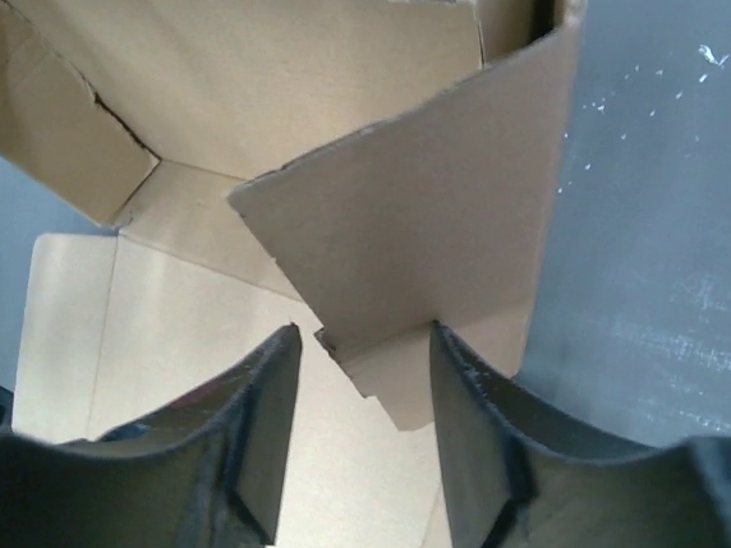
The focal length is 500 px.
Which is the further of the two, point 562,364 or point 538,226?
point 562,364

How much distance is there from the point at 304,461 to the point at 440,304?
0.19 meters

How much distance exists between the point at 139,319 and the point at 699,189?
0.34m

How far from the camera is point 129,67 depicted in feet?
0.78

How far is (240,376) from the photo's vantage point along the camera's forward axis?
104 millimetres

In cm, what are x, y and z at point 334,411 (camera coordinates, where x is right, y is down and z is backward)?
(-1.8, 8.0, -29.2)

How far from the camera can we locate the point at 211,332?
32.9 centimetres

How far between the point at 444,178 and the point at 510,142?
0.051 feet

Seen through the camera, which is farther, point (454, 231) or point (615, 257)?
point (615, 257)

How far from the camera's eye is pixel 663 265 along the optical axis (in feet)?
0.74

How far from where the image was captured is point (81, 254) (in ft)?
1.25

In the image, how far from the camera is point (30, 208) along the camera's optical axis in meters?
0.41

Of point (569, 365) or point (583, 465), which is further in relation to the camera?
point (569, 365)

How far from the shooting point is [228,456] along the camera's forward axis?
0.248 ft

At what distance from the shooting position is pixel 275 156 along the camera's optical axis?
26.8 cm

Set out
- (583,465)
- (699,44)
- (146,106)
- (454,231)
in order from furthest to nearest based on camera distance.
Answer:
(146,106), (699,44), (454,231), (583,465)

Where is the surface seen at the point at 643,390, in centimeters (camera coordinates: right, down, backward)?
(13.0, 5.4, -22.9)

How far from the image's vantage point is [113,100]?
0.28 metres

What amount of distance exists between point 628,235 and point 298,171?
19.6cm

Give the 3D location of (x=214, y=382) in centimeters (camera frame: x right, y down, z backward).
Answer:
(-3.0, 2.2, -10.0)

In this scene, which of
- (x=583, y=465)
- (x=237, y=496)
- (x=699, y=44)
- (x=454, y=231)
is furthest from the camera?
(x=699, y=44)

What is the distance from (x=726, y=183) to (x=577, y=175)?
0.06m

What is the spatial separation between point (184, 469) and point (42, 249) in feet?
1.36
